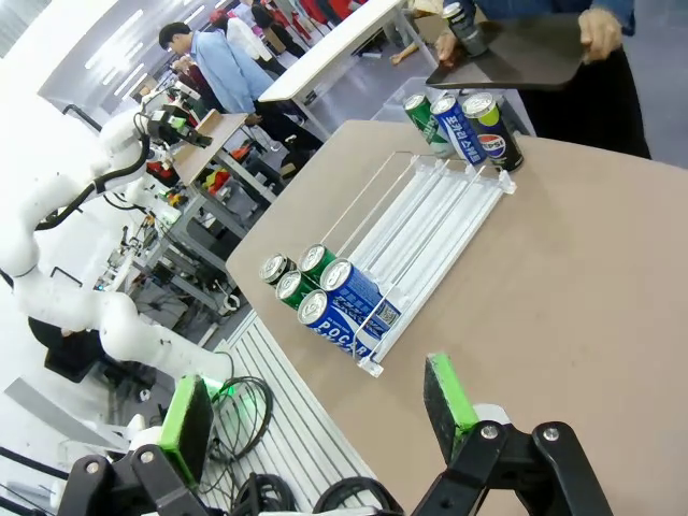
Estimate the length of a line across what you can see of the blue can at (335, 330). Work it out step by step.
Real span: about 4.2 cm
Opposite edges: (327, 339), (348, 317)
Apparent span = sqrt((348 - 327)^2 + (339 - 317)^2) = 30 px
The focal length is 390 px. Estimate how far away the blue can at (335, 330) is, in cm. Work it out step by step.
Distance = focal length * real span / apparent span = 390 * 4.2 / 30 = 54.6 cm
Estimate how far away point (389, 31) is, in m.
3.44
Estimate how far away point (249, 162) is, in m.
3.57
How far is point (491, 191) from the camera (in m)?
0.61
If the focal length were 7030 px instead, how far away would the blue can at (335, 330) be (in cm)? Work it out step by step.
Distance = focal length * real span / apparent span = 7030 * 4.2 / 30 = 984.2 cm
